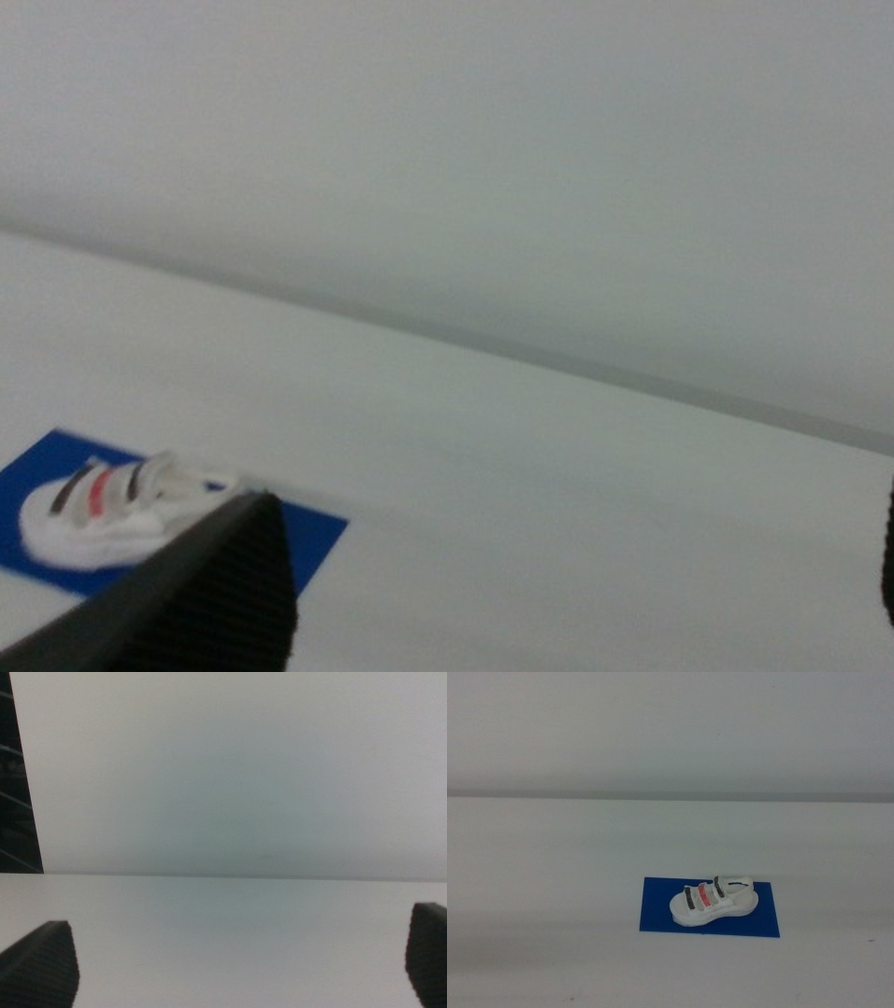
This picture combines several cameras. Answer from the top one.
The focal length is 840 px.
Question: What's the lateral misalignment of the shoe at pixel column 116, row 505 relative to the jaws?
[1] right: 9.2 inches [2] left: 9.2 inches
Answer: [2]

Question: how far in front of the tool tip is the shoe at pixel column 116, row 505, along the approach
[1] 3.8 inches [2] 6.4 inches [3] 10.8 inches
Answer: [3]

